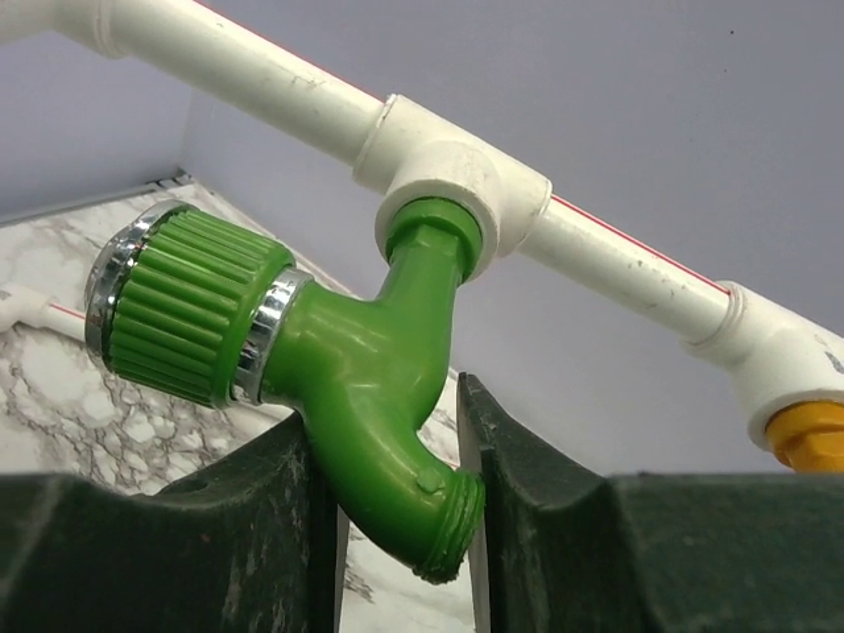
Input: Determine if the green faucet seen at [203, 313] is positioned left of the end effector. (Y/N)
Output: Y
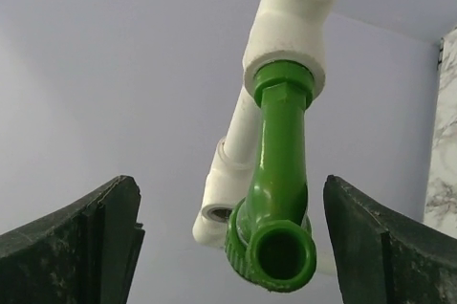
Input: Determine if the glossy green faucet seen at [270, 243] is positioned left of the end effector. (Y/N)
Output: N
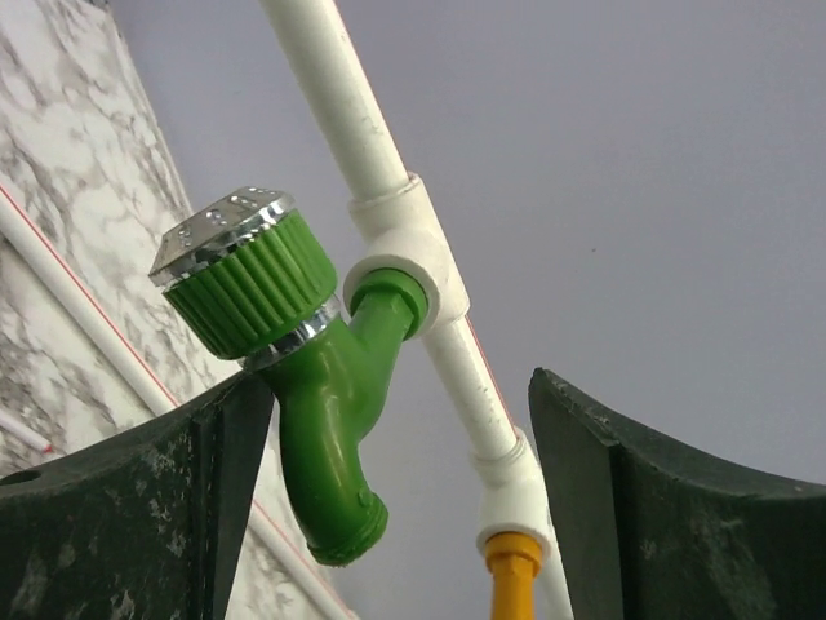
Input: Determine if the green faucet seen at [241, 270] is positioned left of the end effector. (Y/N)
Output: Y
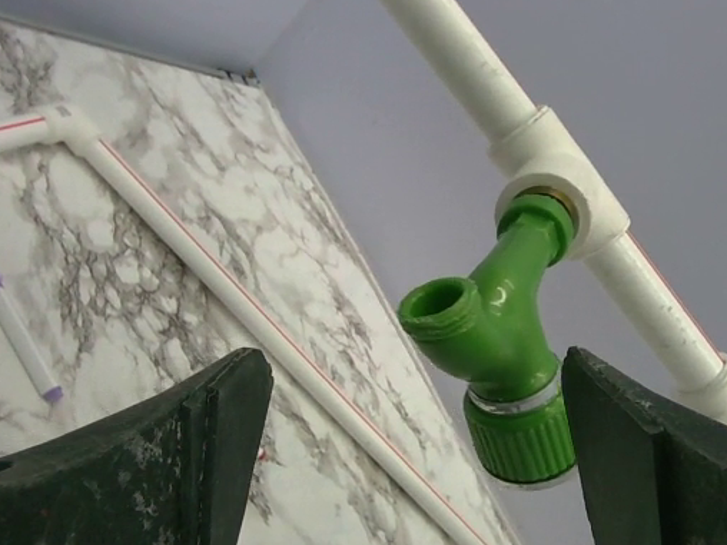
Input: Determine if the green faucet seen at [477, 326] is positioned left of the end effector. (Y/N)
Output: N
